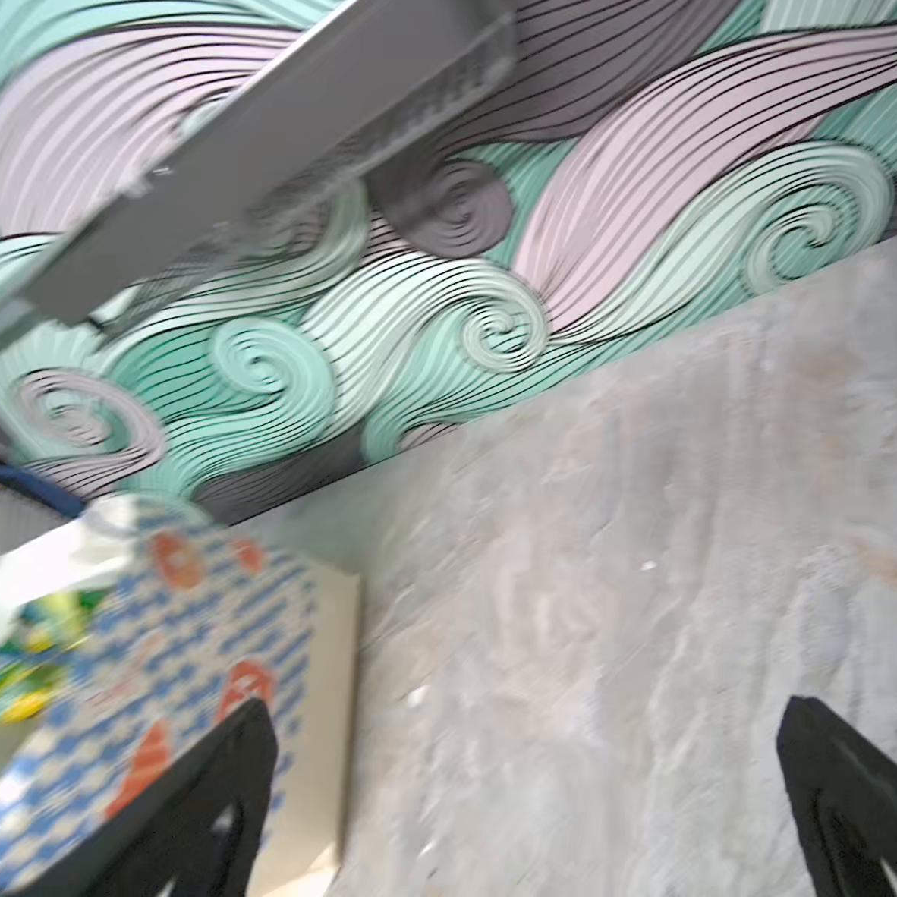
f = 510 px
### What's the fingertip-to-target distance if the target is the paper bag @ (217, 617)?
0.359 m.

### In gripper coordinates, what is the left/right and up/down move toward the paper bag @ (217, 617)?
Left by 0.218 m, down by 0.188 m.

